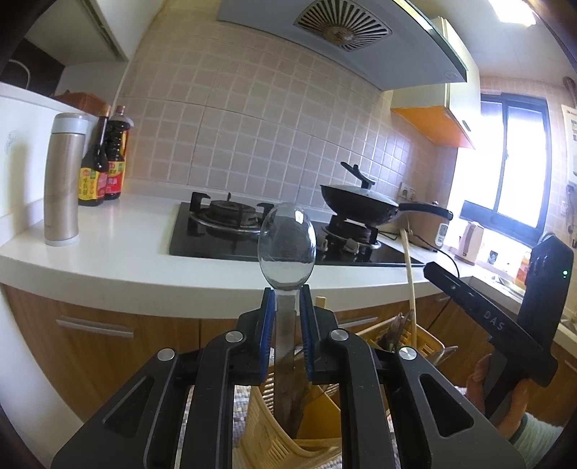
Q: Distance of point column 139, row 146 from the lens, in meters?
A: It's roughly 0.602 meters from the lens.
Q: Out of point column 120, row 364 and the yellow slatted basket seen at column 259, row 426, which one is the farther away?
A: Point column 120, row 364 is farther.
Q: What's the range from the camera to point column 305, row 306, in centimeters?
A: It's roughly 10.0 centimeters from the lens.
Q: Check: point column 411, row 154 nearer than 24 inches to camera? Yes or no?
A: No
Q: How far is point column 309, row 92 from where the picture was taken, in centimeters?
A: Approximately 78.1 centimeters.
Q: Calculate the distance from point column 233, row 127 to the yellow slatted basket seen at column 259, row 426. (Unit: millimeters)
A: My estimate is 836 millimeters.
